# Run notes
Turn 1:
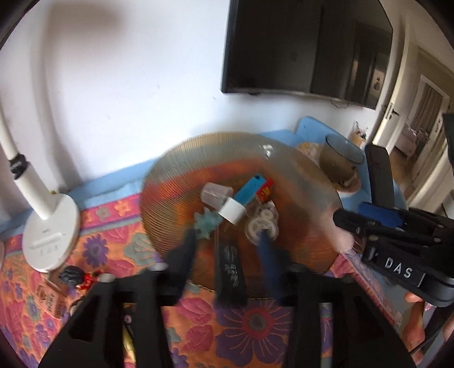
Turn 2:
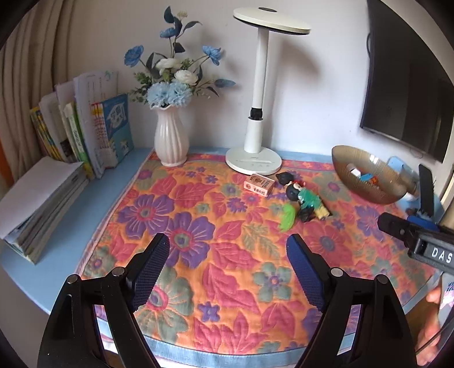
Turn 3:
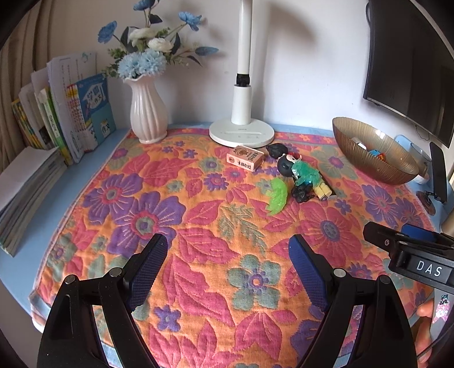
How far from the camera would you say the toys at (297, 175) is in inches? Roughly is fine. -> 10 in.
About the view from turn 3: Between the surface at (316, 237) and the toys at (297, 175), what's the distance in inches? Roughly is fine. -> 4 in.
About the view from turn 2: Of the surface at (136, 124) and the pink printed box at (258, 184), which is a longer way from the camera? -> The surface at (136, 124).
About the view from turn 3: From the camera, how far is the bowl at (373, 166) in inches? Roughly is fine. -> 10 in.
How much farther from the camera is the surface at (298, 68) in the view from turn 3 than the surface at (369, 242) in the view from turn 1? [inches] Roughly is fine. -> 13 in.
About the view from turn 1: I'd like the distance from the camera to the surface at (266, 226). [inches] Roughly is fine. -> 10 in.
